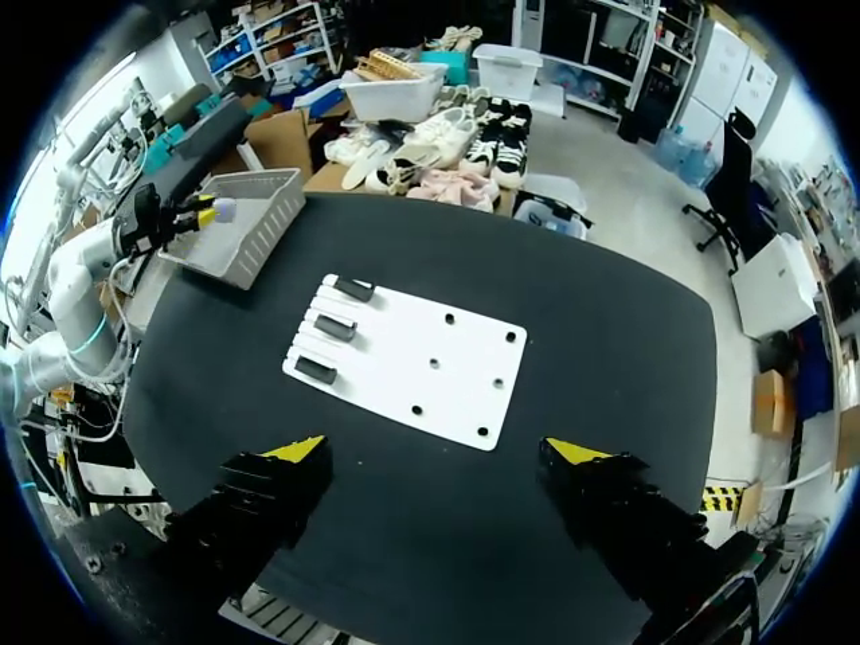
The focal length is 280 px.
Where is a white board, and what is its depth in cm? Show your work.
Location: (432, 366)
Endpoints: (386, 417), (421, 298)
Apparent size = √((421 - 386)² + (417 - 298)²) = 124 px
True size ≈ 15.9 cm
Depth = focal length · true size / apparent size = 280 · 15.9 / 124 = 35.9 cm
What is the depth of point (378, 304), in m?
0.38
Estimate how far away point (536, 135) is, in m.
1.68
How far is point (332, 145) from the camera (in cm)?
83.9
